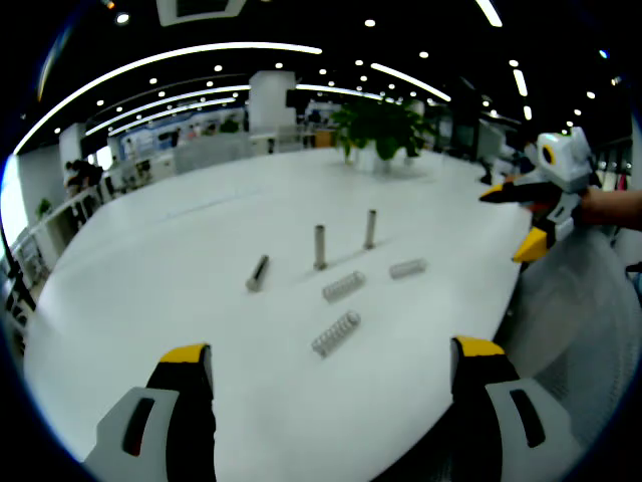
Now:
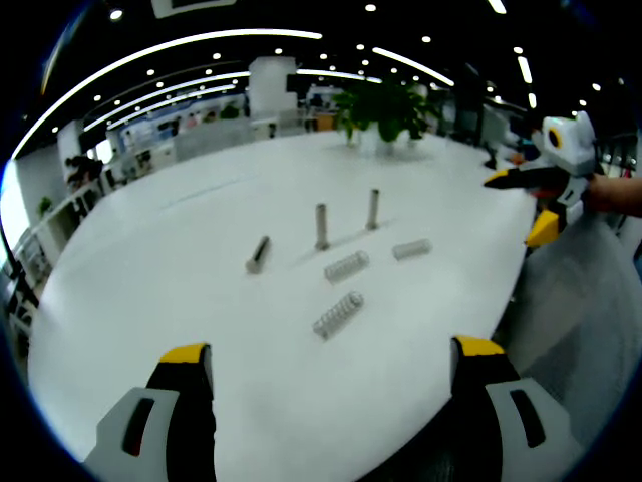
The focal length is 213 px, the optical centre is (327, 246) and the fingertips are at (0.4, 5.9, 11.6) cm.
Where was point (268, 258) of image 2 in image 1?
[267, 276]
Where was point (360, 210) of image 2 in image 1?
[357, 229]
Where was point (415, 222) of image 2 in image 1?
[411, 241]
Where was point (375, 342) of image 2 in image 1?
[372, 359]
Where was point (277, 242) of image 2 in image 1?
[276, 261]
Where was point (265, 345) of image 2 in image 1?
[264, 362]
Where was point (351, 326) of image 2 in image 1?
[349, 344]
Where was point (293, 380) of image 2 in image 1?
[292, 395]
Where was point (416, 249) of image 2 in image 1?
[412, 268]
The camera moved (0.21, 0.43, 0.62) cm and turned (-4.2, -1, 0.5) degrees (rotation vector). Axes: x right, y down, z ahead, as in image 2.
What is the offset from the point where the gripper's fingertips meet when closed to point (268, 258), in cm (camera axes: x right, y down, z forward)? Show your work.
Match in image 1: (267, 276)
Lens distortion: small
Without the rotation = (267, 276) rotated by (4.2, 1, -0.5) degrees = (272, 261)
Parallax in x = 272 − 268 = 4 px, too small to triangulate
Depth ≈ 25.3 cm
Right of the camera ≈ -7.2 cm
Down from the camera ≈ 1.5 cm
Offset = (right, down, depth) − fingertips = (-7.2, 1.5, 25.3) − (0.4, 5.9, 11.6) = (-7.6, -4.4, 13.7) cm
Is that point where the fingertips would close? no
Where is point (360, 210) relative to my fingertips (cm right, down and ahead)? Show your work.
Match in image 1: (357, 229)
Lens distortion: small
Without the rotation = (357, 229) rotated by (4.2, 1, -0.5) degrees = (361, 213)
Parallax in y = 213 − 210 = 3 px, too small to triangulate
Depth ≈ 35.0 cm
Right of the camera = (x − centre x) × depth ÷ focal length = (360 − 327) × 35.0 ÷ 213 = 5.4 cm
Down from the camera = (y − centre y) × depth ÷ focal length = (210 − 246) × 35.0 ÷ 213 = -5.9 cm
Offset = (right, down, depth) − fingertips = (5.4, -5.9, 35.0) − (0.4, 5.9, 11.6) = (5.0, -11.8, 23.4) cm
Is that point where the fingertips would close? no
